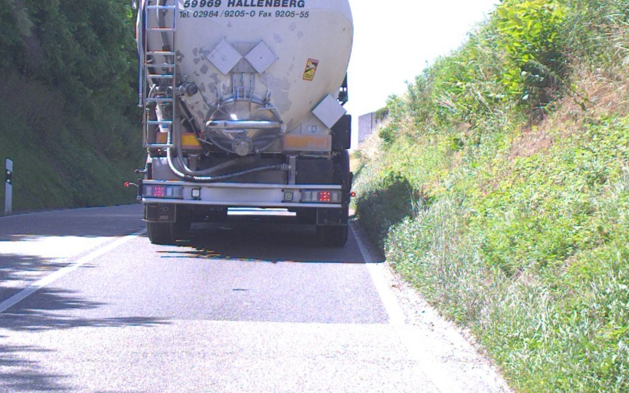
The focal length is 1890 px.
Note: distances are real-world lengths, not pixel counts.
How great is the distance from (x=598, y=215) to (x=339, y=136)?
894 cm

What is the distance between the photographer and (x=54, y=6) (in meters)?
50.9

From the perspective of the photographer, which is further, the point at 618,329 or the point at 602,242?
the point at 602,242

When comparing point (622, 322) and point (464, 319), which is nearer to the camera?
point (622, 322)

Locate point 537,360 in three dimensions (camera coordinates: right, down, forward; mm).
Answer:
(1225, 897, 10500)

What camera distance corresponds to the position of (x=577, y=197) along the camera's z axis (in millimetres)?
14203

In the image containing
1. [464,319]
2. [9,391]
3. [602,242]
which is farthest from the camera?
[464,319]

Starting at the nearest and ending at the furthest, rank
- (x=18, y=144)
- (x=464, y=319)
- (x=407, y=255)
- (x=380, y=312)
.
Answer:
(x=464, y=319) → (x=380, y=312) → (x=407, y=255) → (x=18, y=144)

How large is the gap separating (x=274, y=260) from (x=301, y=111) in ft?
5.52

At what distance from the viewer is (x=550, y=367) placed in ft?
33.6

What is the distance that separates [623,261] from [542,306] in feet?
2.26

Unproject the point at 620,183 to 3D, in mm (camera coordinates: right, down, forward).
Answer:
(2205, -93, 13713)

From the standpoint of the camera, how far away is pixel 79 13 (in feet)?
177

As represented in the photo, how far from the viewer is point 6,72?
49541mm

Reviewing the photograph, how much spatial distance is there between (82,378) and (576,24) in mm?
9841

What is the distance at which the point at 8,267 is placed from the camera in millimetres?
18794

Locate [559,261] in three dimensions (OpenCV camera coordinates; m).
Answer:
(1.56, 0.41, 12.15)

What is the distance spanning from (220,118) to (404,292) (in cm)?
476

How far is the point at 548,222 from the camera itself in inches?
522

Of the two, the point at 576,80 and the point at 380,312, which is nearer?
the point at 380,312

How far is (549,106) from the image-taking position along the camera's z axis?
20038 millimetres

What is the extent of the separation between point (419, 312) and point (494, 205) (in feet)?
7.70

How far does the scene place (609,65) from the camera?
16620 millimetres
